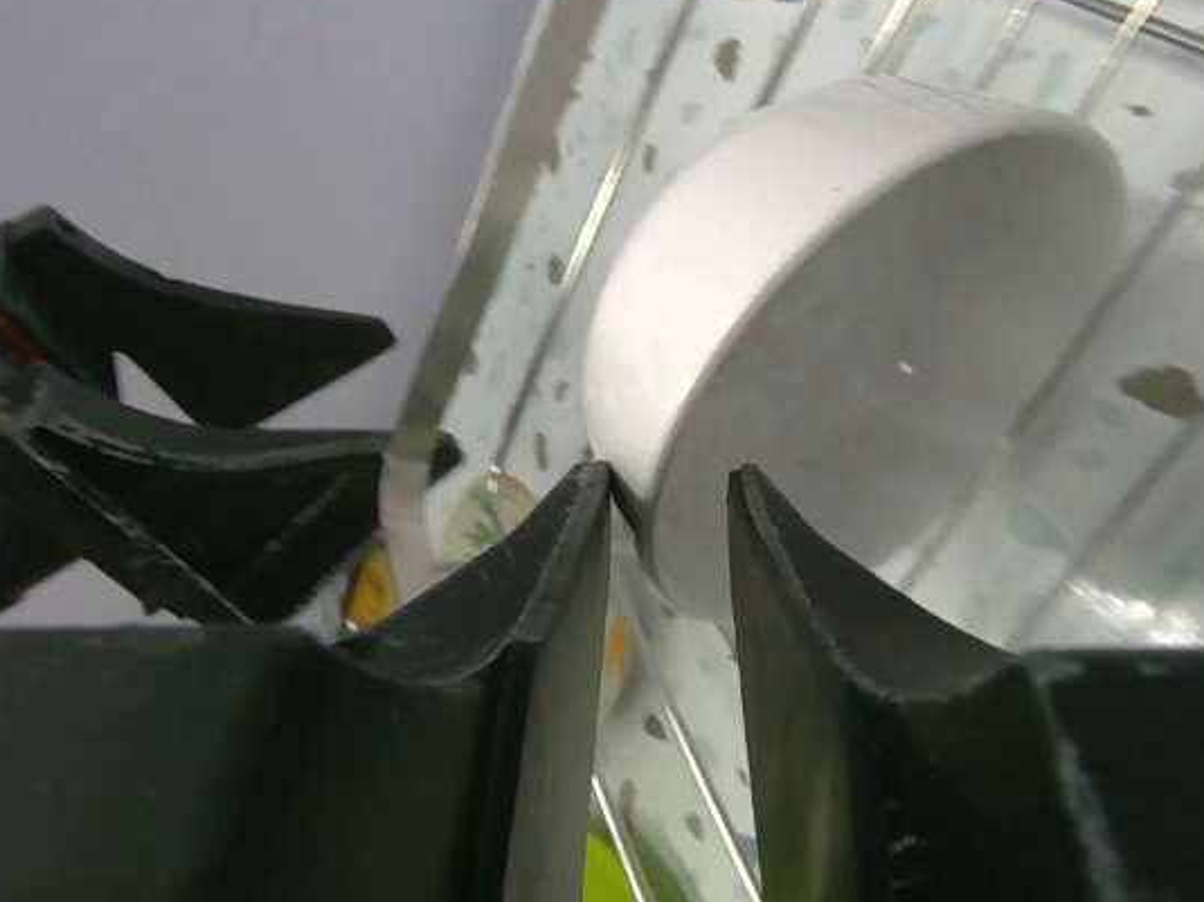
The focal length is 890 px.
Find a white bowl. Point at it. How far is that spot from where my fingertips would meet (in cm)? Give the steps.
Where the fingertips would meet: at (668, 484), depth: about 14.9 cm
White bowl: at (860, 318), depth: about 18.5 cm
Forward = object depth - fingertip depth = 18.5 - 14.9 = 3.6 cm
Right of the fingertips: about 4.0 cm
Down from the fingertips: about -3.0 cm
Distance = sqrt(forward^2 + right^2 + down^2) = sqrt(3.6^2 + 4.0^2 + (-3.0)^2) = 6.2 cm
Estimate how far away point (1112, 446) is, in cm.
20.2
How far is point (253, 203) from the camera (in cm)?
52.5
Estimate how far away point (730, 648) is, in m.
0.304
